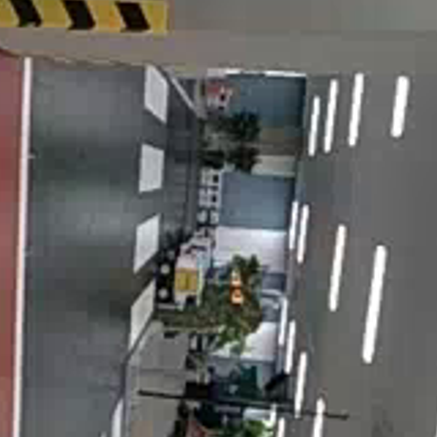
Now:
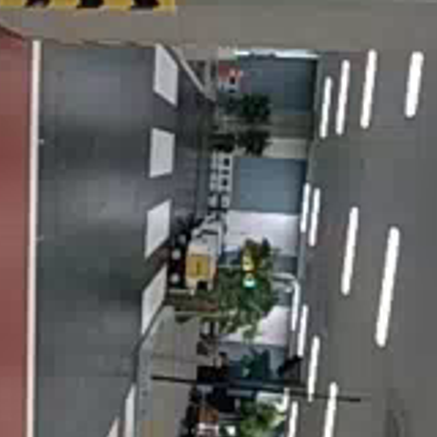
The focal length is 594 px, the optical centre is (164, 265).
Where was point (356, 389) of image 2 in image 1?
[343, 406]
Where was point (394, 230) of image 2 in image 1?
[381, 248]
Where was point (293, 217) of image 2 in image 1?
[281, 233]
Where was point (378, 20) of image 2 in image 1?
[367, 47]
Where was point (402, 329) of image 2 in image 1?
[389, 345]
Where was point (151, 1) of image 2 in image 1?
[142, 24]
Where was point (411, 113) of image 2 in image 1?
[397, 133]
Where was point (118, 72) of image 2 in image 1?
[108, 91]
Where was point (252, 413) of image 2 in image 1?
[239, 430]
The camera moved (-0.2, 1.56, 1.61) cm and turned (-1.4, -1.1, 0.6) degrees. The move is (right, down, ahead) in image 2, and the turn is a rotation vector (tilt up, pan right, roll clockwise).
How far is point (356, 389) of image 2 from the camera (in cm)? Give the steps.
In image 1: (343, 406)
Lens distortion: small
Corrected for the turn = (343, 406) rotated by (1.4, 1.1, -0.6) degrees = (356, 390)
Disparity in y = 390 − 389 = 1 px, too small to triangulate
Estimated depth ≈ 731.1 cm
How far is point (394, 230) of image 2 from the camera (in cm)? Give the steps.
In image 1: (381, 248)
Lens distortion: small
Corrected for the turn = (381, 248) rotated by (1.4, 1.1, -0.6) degrees = (394, 231)
Disparity in y = 231 − 230 = 1 px, too small to triangulate
Estimated depth ≈ 624.9 cm
